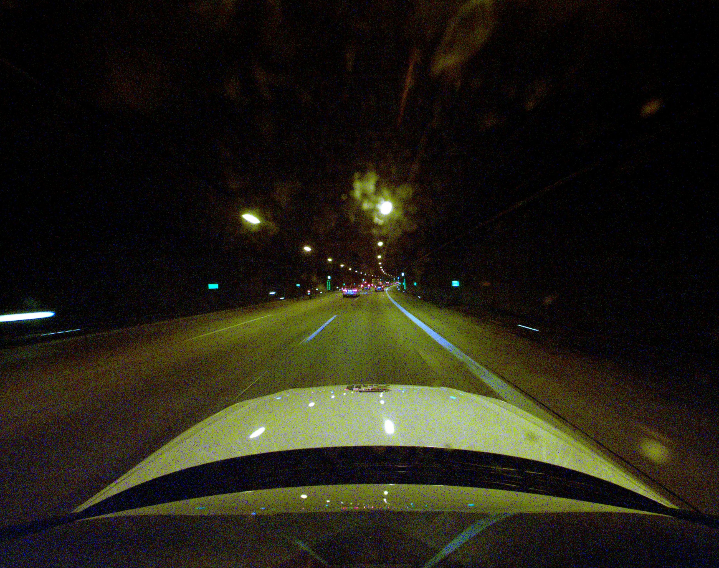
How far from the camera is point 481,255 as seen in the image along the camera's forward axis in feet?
44.0

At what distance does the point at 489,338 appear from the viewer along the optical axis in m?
7.29

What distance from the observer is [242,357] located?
5.65 meters

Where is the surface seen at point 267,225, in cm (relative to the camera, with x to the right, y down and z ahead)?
(-549, -320, 1525)

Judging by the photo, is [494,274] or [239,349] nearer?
[239,349]

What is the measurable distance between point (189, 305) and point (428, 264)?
20025 mm

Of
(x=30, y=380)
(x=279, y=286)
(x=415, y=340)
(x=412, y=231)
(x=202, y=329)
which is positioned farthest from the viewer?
(x=279, y=286)

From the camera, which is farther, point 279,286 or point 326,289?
point 326,289

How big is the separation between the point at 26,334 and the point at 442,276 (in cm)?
2102

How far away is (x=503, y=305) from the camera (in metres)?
11.3

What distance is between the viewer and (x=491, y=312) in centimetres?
1201

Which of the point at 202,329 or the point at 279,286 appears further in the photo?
the point at 279,286

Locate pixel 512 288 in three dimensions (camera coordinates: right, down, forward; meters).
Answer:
(5.83, 0.23, 10.62)

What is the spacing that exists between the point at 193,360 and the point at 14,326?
7287 millimetres

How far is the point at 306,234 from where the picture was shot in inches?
733

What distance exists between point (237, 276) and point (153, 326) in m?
11.3

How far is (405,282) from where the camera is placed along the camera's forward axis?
52.8 metres

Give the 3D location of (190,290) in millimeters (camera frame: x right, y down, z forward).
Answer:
(-10164, 475, 15691)

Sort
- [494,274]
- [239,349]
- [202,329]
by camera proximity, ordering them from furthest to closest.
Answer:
[494,274] > [202,329] > [239,349]

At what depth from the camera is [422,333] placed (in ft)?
26.8

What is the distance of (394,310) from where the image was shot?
15.3 meters

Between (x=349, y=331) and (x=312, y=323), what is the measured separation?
2495 millimetres

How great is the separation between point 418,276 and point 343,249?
11333mm
